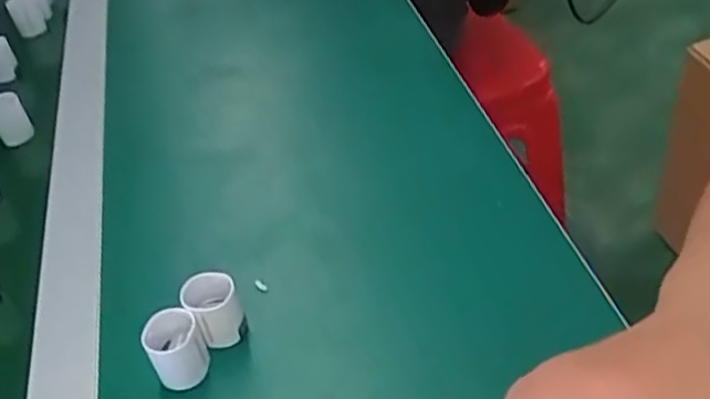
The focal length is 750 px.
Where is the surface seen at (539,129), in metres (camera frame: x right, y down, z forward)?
(0.279, -0.105, 1.131)

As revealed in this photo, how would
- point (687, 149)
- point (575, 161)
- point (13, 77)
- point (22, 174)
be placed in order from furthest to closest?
point (575, 161) → point (687, 149) → point (13, 77) → point (22, 174)

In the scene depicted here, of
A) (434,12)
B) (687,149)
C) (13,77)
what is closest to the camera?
(13,77)

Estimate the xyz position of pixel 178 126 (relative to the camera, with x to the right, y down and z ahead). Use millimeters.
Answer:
(-161, -67, 681)

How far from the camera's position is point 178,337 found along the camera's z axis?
425 mm

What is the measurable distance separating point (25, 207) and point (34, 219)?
13mm

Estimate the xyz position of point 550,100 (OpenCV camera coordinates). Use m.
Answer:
(0.296, -0.151, 1.135)

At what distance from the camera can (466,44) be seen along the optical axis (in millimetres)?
1148

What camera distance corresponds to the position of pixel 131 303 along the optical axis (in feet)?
1.832

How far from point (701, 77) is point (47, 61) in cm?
101.0

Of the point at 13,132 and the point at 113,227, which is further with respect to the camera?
the point at 13,132

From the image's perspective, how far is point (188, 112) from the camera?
2.204 ft

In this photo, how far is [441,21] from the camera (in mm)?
1079

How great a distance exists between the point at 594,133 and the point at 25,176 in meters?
1.486

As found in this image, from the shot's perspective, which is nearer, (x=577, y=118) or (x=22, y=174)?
(x=22, y=174)

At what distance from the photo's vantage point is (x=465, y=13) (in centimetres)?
113.0

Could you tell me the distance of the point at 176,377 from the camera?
0.407 meters

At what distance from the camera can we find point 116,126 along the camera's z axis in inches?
24.89

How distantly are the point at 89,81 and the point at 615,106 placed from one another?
1.492 meters

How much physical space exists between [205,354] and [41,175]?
12.30 inches

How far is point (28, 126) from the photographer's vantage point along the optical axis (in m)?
0.628

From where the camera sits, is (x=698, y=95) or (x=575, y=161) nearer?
(x=698, y=95)
